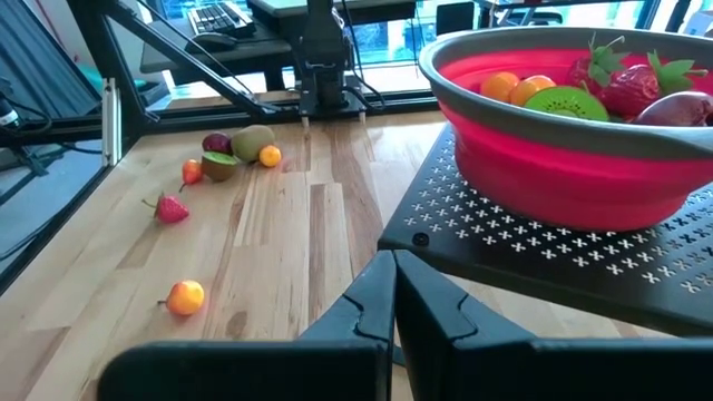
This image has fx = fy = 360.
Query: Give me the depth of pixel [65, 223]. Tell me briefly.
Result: Roughly 18.1 inches.
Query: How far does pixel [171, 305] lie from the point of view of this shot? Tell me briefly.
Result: 13.0 inches from the camera.
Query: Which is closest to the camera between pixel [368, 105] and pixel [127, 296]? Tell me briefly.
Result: Pixel [127, 296] is closest.
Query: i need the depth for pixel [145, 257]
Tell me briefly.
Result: The depth is 15.9 inches.
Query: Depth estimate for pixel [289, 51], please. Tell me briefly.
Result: Roughly 36.1 inches from the viewpoint.
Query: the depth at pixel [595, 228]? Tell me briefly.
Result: 7.7 inches, roughly.
